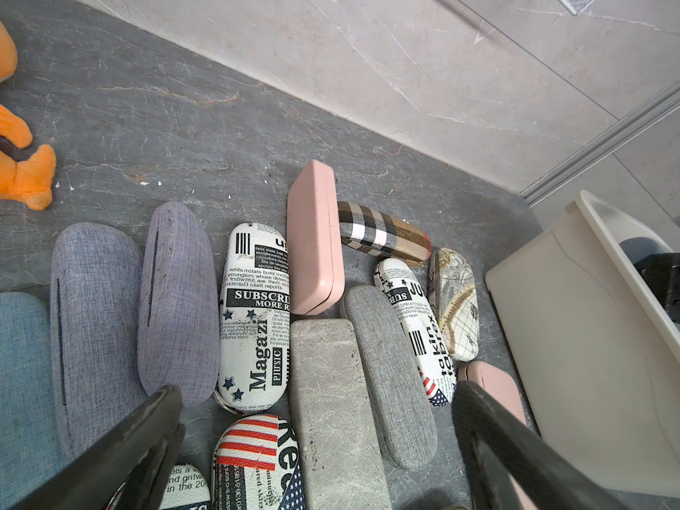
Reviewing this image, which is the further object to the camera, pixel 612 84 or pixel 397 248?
pixel 612 84

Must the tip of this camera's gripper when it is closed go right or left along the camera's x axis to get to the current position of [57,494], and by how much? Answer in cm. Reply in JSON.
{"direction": "left", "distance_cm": 4.7}

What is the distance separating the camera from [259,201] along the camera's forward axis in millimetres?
350

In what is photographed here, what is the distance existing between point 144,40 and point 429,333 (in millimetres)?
546

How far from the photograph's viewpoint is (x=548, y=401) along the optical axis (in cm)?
37.8

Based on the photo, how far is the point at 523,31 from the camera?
1.635 ft

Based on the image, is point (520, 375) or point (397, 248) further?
point (520, 375)

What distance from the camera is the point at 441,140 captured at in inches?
25.82

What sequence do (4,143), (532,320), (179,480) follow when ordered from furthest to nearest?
(532,320) → (4,143) → (179,480)

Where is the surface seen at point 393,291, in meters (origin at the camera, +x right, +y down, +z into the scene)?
(0.061, 0.039, 0.340)

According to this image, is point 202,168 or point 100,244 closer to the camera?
point 100,244

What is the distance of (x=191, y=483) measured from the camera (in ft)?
0.570

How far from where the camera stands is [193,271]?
0.215 meters

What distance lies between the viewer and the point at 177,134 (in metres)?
0.338

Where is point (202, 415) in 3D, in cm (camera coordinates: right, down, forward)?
(-10.7, 11.7, 21.9)

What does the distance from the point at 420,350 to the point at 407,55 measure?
1.547 ft

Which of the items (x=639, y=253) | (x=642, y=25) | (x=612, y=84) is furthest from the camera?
(x=612, y=84)

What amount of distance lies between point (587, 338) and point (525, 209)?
1.620 feet

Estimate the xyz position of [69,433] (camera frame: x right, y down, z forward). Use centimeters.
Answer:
(-14.6, 9.0, 14.7)

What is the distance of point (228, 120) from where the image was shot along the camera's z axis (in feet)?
1.300

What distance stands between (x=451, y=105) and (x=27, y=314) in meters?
0.682

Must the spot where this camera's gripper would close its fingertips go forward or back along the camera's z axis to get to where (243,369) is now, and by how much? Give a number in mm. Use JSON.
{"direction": "forward", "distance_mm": 124}

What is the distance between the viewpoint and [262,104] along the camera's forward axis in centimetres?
45.1

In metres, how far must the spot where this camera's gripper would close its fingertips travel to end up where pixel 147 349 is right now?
0.135

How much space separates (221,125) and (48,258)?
0.253 meters

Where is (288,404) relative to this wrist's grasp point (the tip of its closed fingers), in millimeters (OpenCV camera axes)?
(-39, 77, 158)

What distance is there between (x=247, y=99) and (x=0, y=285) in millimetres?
371
